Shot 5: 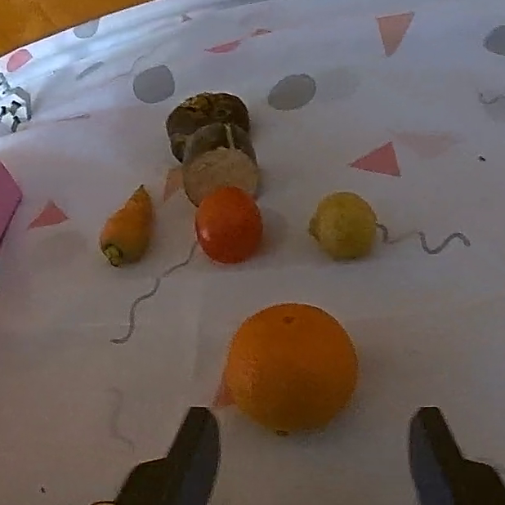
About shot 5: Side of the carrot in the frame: left.
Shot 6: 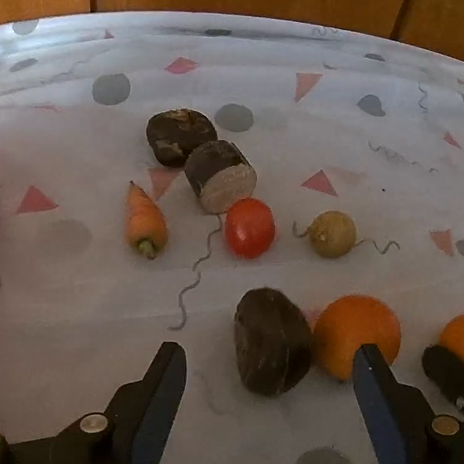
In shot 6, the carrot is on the left.
